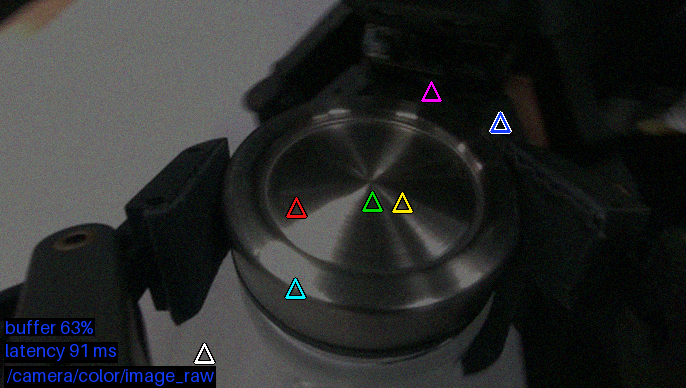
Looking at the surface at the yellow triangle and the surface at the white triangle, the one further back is the surface at the white triangle.
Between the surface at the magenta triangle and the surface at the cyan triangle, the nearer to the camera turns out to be the surface at the cyan triangle.
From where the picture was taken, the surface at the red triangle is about 81 mm away.
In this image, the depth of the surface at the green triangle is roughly 81 mm.
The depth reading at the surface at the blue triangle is 112 mm.
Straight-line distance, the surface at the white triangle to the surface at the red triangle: 171 mm.
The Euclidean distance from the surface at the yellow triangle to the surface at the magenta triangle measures 54 mm.
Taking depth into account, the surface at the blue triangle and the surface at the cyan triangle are 85 mm apart.
